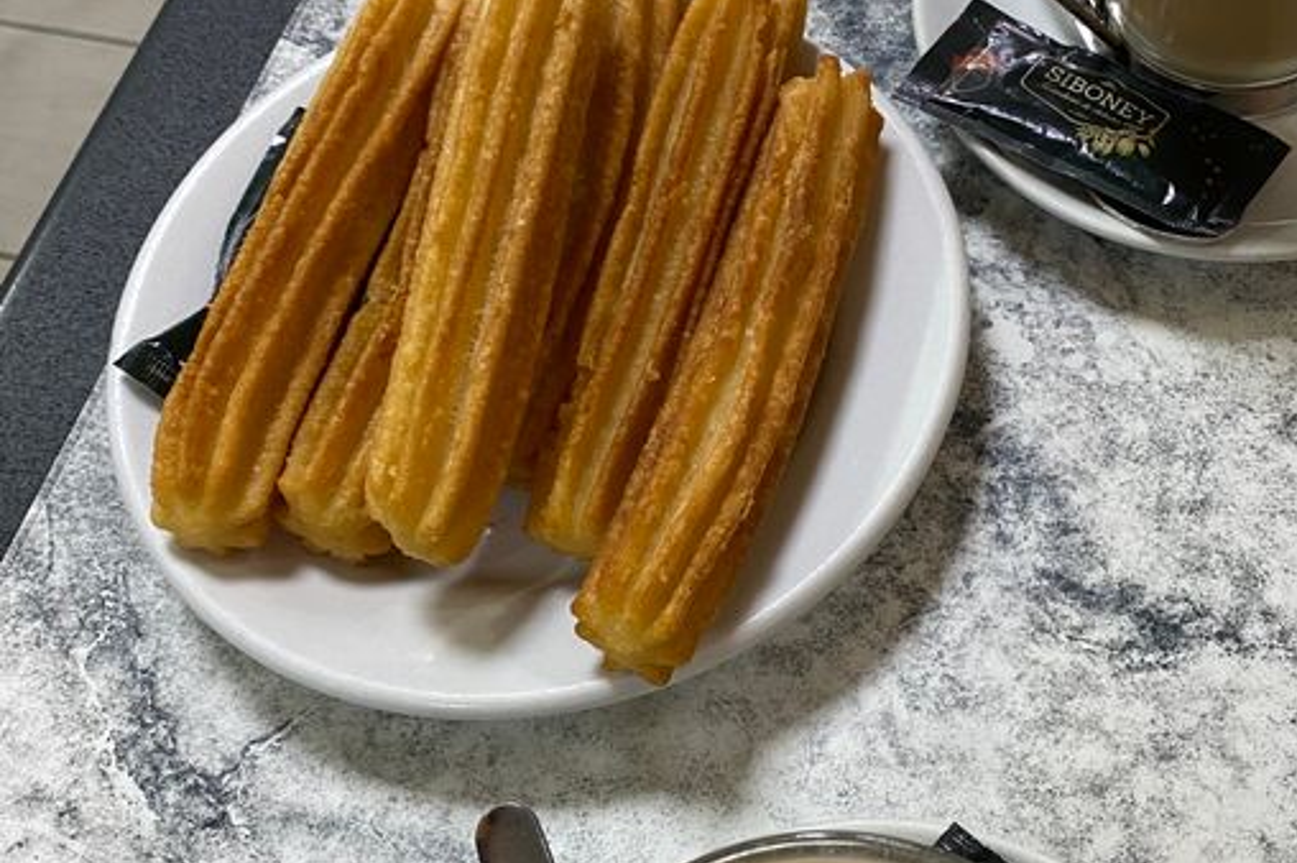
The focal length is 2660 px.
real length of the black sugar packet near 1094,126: 7.2 centimetres.
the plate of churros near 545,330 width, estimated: 16.4 centimetres.
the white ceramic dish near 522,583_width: 15.4 centimetres.
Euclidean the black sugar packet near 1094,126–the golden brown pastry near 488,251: 12.5 centimetres.
